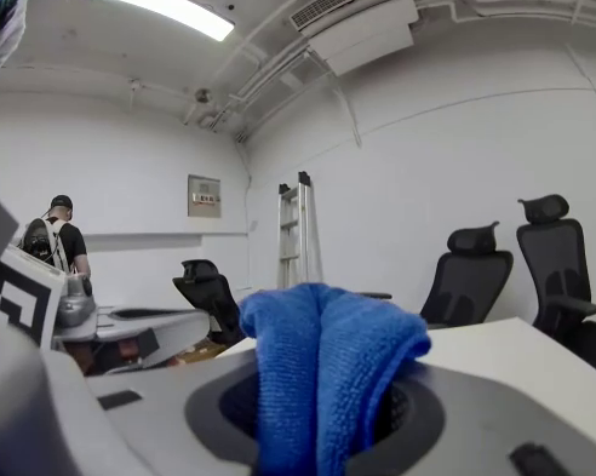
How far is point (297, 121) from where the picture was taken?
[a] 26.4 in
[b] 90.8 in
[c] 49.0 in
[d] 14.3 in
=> [b] 90.8 in
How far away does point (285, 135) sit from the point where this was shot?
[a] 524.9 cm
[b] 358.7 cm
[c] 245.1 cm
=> [c] 245.1 cm
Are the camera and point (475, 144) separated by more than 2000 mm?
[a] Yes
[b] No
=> [b] No
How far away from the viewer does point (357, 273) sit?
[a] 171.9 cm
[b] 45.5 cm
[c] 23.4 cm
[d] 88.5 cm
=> [a] 171.9 cm
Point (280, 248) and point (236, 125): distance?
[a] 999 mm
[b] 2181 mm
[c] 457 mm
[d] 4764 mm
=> [b] 2181 mm
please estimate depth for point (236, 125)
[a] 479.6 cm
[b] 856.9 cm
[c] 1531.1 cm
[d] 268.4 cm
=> [d] 268.4 cm
